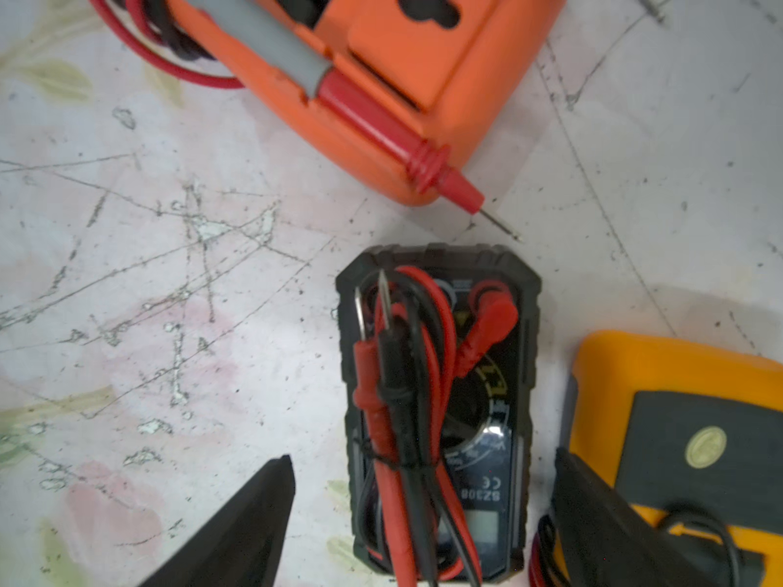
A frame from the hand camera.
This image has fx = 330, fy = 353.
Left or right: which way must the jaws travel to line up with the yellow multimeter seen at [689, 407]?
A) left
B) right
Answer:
B
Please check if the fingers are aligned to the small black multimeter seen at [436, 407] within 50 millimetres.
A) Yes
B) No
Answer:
A
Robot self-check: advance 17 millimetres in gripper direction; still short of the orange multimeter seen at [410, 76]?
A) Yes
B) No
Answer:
A
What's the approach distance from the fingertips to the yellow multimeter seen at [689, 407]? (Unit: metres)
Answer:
0.010 metres
